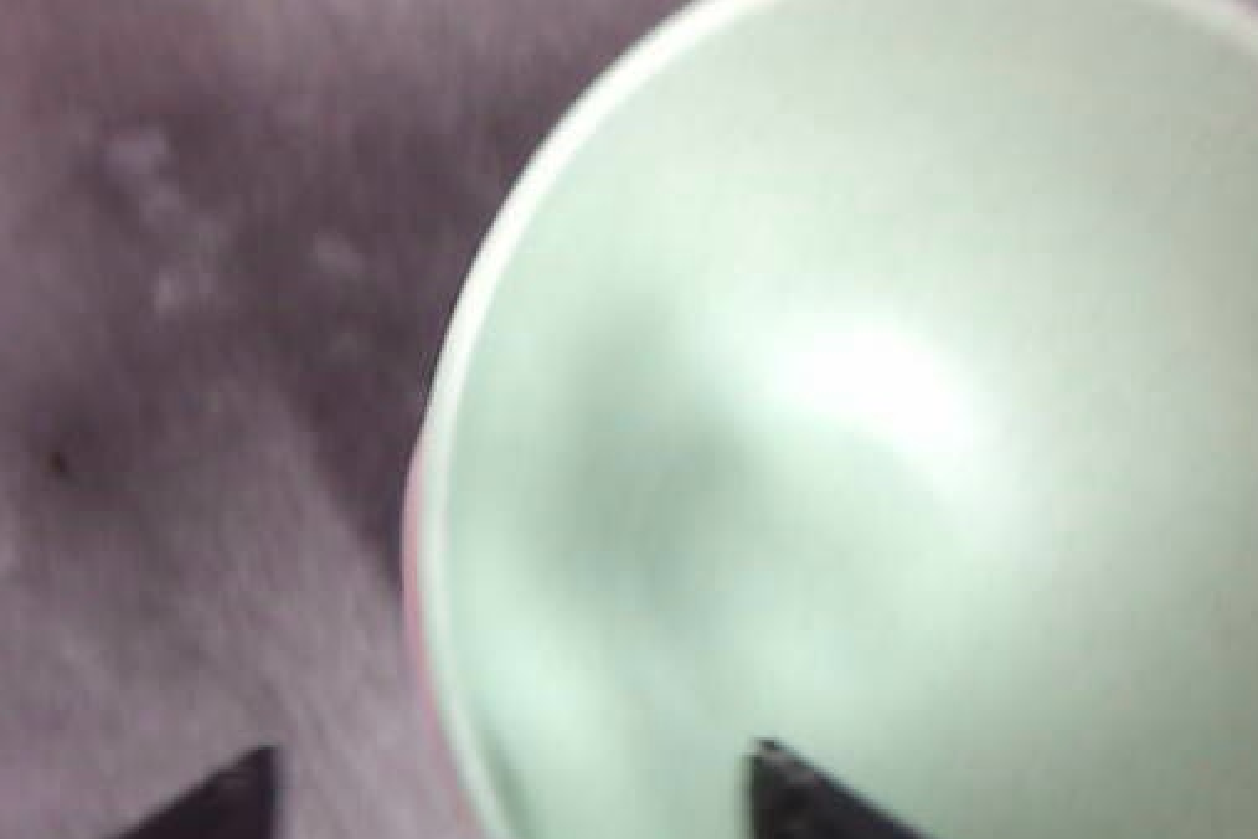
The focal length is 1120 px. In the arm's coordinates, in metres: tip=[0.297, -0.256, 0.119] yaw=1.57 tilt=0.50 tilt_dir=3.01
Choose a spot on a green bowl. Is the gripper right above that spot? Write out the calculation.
Green bowl: at (869, 524)
Where the gripper would land: (508, 775)
Error right in the image ≈ 0.080 m
Error up in the image ≈ 0.046 m
Image right, in the arm's axes = (cos(yaw), sin(yaw)) = (cos(1.57), sin(1.57)) = (0.001, 1.000)
Image up, in the arm's axes = (-sin(yaw), cos(yaw)) = (-1.000, 0.001)
Move = error right × image right + error up × image up = 0.080 × (0.001, 1.000) + 0.046 × (-1.000, 0.001) = (-0.046, 0.080) m
Goal = tip + move = (0.297, -0.256) + (-0.046, 0.080) = (0.251, -0.176) m
Distance to move = √((-0.046)² + 0.080²) = 0.092 m
Lined up (within 0.02 m)? 0.092 ≥ 0.02, so no
